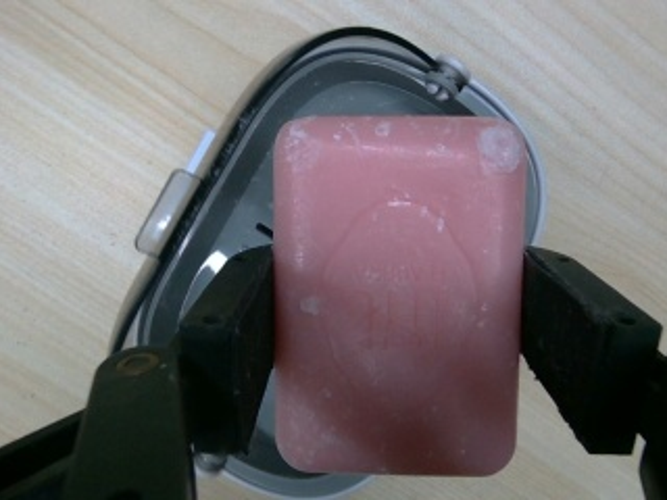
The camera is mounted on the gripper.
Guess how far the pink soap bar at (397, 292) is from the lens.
84 millimetres.
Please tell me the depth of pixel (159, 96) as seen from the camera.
162 millimetres.
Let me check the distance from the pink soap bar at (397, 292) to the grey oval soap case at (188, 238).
73 millimetres.
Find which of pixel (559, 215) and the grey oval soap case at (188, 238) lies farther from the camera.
Pixel (559, 215).
